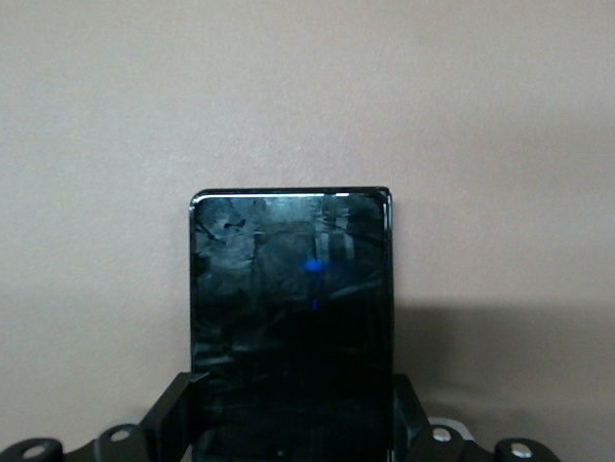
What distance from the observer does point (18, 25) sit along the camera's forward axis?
164mm

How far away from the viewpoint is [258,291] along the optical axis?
0.430ft

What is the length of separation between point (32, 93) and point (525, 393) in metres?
0.226

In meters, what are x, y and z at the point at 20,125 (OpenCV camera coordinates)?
(-0.115, -0.042, 0.162)

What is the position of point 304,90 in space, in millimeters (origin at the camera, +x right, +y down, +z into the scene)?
(-1, -55, 157)

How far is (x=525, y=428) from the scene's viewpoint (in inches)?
5.72

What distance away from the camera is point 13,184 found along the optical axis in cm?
16.0

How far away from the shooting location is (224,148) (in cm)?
15.7

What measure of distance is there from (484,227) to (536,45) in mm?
75

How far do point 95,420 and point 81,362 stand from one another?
23mm

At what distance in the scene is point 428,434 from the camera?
0.356ft

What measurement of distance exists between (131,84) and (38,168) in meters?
0.050

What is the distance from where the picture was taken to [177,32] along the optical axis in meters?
0.161

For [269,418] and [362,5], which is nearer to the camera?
[269,418]

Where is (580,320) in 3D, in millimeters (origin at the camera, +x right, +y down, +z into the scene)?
(104, 34, 147)

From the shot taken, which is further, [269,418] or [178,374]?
[178,374]

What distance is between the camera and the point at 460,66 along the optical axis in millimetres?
155

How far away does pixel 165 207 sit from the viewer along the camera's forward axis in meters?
0.157

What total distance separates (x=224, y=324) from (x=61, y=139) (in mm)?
102

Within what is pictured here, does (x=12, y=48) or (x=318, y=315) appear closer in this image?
(x=318, y=315)

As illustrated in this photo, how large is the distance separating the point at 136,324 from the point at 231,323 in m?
0.048
